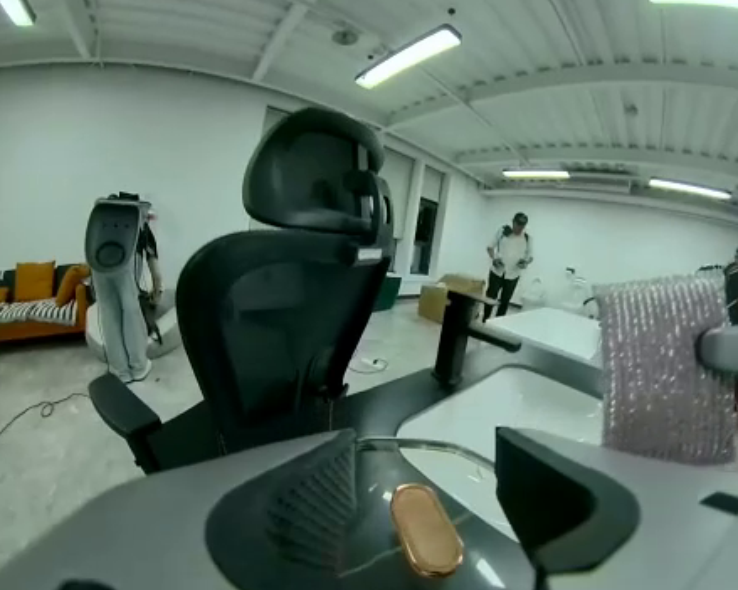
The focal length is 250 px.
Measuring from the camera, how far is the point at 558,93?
5.671 ft

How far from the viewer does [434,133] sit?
356.6 cm

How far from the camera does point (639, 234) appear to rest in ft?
8.566

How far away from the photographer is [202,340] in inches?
10.10

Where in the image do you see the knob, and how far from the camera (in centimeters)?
[429, 528], 13.2 centimeters

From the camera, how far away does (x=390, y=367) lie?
2060 mm

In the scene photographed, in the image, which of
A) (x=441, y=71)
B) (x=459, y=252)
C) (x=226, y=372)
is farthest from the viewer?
(x=459, y=252)

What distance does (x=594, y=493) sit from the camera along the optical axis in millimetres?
37

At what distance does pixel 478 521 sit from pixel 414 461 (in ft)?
0.337

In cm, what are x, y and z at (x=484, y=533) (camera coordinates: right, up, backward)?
(9.6, -22.8, -16.6)

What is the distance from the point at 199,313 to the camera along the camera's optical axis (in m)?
0.242

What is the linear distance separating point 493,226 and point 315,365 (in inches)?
208.96

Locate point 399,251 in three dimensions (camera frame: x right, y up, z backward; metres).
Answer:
(0.531, 0.796, -4.543)

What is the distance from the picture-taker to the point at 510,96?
1.962 meters

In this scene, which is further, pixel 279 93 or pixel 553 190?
pixel 553 190

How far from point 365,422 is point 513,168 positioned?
477.8 cm

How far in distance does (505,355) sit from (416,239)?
4307 millimetres

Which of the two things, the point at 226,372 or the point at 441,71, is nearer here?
the point at 226,372
